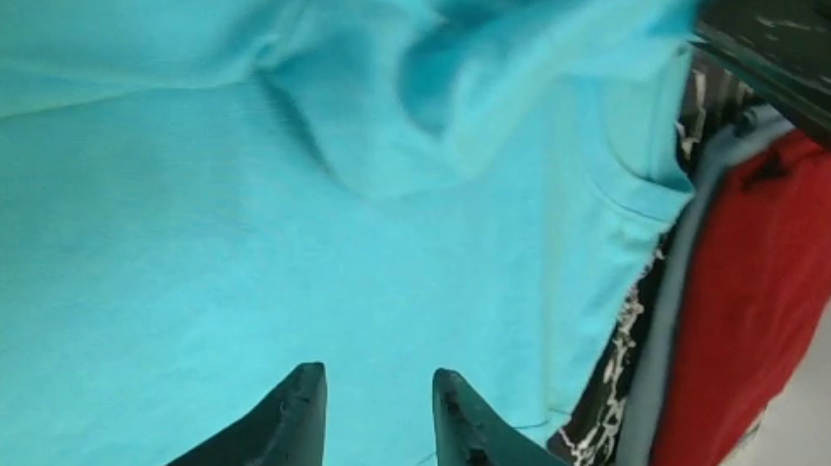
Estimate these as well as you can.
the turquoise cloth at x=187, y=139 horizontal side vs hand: left
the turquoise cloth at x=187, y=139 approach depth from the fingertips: 5.7 cm
